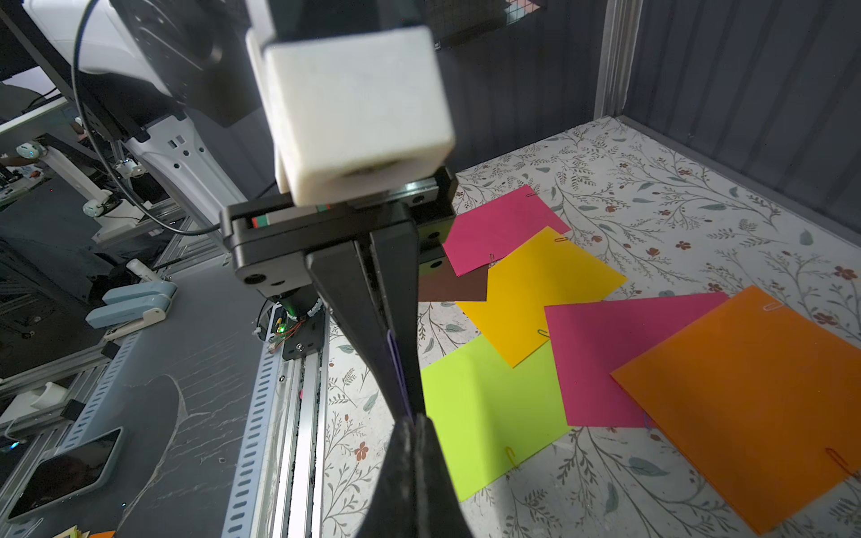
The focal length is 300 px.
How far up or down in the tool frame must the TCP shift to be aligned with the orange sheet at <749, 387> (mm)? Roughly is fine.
154 mm down
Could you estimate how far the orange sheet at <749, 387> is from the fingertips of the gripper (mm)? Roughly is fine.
404 mm
